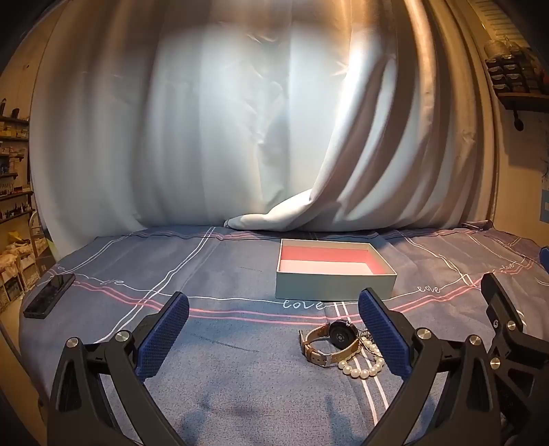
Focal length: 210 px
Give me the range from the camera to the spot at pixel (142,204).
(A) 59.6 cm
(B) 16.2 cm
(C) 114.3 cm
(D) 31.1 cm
A

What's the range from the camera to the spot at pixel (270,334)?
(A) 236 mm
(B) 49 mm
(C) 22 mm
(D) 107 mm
A

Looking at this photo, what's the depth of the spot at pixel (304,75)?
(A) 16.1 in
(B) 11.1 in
A

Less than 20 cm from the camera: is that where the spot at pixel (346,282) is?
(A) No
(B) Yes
A

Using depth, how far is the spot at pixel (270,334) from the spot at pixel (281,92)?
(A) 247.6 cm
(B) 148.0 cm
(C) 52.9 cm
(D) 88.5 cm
C

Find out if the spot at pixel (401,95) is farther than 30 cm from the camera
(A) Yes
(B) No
A

